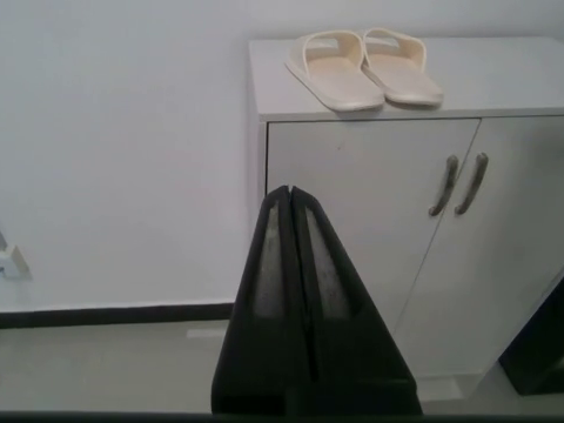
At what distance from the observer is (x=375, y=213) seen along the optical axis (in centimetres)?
48.7

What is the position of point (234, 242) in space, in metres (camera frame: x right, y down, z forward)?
(-0.105, 0.068, 0.828)

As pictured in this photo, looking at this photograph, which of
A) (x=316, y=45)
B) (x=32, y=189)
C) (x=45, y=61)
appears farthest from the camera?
(x=32, y=189)

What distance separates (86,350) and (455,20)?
101.7 centimetres

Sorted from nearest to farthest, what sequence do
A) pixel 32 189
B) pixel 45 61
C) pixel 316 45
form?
pixel 316 45 < pixel 45 61 < pixel 32 189

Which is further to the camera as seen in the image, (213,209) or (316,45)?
(213,209)

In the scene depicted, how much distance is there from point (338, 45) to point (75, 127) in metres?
0.450

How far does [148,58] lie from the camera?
58.1 cm

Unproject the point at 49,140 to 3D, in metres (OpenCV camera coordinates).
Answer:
(-0.398, -0.122, 0.632)

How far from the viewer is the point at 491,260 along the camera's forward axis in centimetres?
57.8

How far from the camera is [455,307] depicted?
0.649 m

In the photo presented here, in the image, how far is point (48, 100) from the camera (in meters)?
0.594

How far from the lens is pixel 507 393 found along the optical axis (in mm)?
932

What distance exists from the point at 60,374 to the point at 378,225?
811 mm

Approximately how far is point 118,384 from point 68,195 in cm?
45.2

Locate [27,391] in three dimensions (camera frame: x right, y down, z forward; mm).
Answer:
(-573, 407, 817)

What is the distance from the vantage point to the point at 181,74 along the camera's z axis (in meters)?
0.603

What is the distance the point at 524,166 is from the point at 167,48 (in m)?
0.514

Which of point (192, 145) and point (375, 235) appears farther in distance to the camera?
point (192, 145)

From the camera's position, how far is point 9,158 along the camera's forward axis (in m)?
0.641

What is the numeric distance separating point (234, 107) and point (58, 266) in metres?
0.530

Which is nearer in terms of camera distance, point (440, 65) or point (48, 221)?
point (440, 65)

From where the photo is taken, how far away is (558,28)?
66.5cm
